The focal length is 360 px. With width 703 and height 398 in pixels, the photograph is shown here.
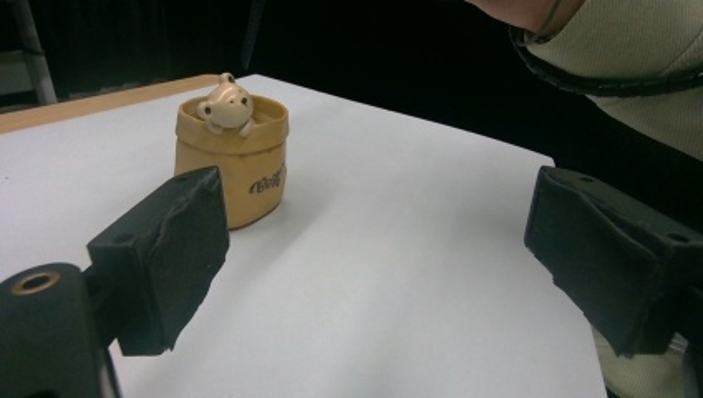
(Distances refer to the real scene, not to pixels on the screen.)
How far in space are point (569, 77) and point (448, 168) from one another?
0.545 feet

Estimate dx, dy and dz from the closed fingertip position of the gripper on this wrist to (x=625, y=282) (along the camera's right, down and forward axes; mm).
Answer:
(43, 14, -42)

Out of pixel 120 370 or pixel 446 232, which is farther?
pixel 446 232

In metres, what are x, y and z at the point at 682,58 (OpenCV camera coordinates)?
(0.215, -0.091, 0.233)

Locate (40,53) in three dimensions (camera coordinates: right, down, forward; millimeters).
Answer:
(-1285, -601, 1477)

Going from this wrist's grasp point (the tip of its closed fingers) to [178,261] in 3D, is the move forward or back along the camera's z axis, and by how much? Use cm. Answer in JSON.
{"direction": "back", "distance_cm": 4.6}

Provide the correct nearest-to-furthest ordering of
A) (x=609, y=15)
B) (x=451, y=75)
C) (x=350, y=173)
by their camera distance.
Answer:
(x=609, y=15), (x=350, y=173), (x=451, y=75)

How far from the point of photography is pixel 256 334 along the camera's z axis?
7.67 inches

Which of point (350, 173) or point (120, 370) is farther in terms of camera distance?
point (350, 173)

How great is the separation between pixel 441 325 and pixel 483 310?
35mm

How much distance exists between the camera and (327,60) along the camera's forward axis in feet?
3.048

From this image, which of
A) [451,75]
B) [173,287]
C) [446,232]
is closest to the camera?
[173,287]

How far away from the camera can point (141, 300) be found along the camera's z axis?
0.189ft

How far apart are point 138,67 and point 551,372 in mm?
2689

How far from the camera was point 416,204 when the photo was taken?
33.8cm

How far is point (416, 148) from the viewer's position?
18.04 inches

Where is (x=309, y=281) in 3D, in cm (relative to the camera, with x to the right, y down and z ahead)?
(-2.8, 5.3, 23.5)

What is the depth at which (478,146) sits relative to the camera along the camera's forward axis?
0.496 meters

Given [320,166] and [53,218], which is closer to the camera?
[53,218]

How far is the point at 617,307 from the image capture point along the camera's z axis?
71 millimetres

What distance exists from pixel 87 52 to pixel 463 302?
250.3cm

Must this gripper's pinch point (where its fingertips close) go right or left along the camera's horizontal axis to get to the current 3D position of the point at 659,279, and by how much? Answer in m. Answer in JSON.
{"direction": "right", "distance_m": 0.045}

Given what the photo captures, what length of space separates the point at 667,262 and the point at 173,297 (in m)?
0.086

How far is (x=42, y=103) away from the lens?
154.0 centimetres

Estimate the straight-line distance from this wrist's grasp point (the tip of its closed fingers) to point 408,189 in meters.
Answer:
0.254

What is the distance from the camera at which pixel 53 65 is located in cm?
181.3

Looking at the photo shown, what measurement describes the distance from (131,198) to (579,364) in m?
0.327
